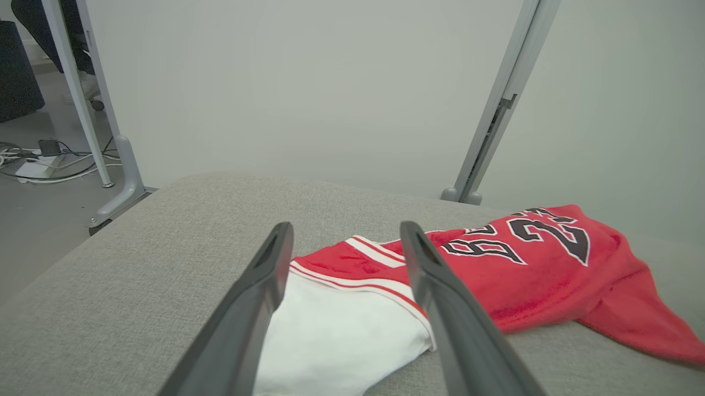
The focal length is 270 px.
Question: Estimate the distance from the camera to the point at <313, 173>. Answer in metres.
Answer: 0.759 m.

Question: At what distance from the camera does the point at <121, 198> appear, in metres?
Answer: 0.799 m.

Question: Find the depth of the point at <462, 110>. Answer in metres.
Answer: 0.638 m.

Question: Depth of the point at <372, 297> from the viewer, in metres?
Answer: 0.193 m.

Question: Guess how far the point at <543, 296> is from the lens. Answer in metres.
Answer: 0.219 m.

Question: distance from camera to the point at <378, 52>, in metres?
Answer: 0.588 m.

